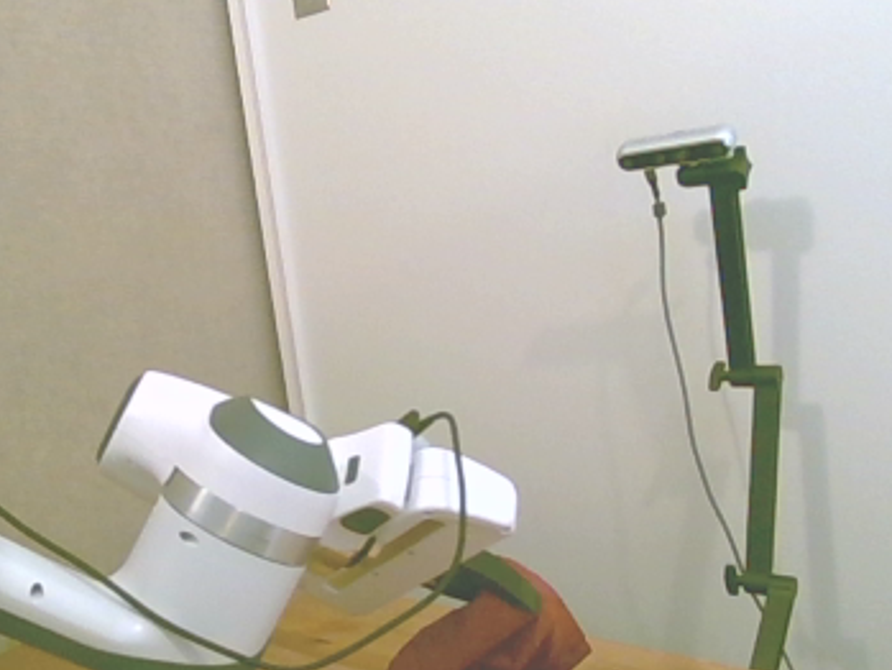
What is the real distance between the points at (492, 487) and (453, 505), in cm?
3.5
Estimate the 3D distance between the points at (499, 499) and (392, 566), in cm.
10.9
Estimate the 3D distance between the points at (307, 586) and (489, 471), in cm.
18.5
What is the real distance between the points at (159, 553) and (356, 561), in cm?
17.6
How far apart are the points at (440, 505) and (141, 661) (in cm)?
20.7
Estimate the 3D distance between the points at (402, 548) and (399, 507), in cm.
7.7
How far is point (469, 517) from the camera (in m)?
0.646
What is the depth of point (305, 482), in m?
0.547
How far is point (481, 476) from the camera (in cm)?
65.3
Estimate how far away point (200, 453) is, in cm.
55.3
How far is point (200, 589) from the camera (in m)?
0.545
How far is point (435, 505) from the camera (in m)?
0.632
